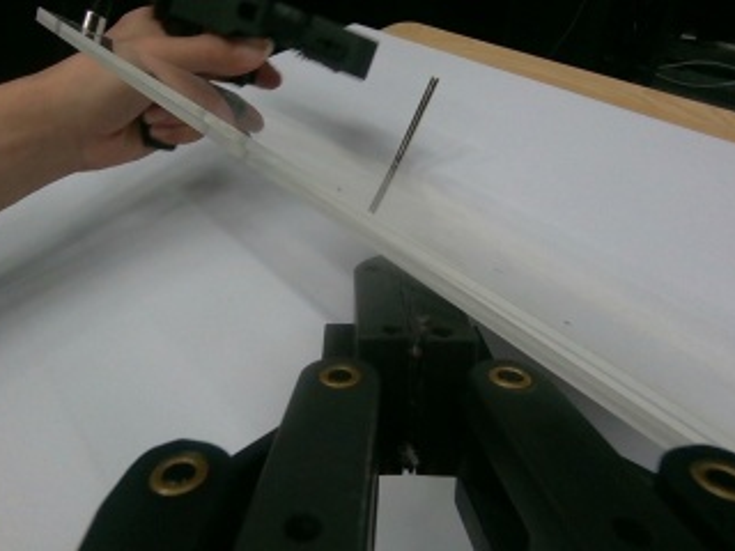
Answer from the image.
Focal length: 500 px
Work out whether the surface at (x=249, y=171) or the surface at (x=267, y=97) is the more distant one.
Answer:
surface at (x=267, y=97)
Work out whether the surface at (x=67, y=487) or the surface at (x=118, y=347) is the more distant one.
Answer:
surface at (x=118, y=347)
Work out whether the surface at (x=28, y=83) or the surface at (x=619, y=242) is the more distant one.
Answer:
surface at (x=619, y=242)
Camera distance of the surface at (x=635, y=113)? Use m. Digits only.
Answer:
0.413
Length of the straight line joining the surface at (x=67, y=487) and the surface at (x=28, y=83)? Use m. Digits only.
Answer:
0.211
Measure the straight-line distance from the surface at (x=118, y=347) to the surface at (x=267, y=97). Use m. Digits only.
Answer:
0.300
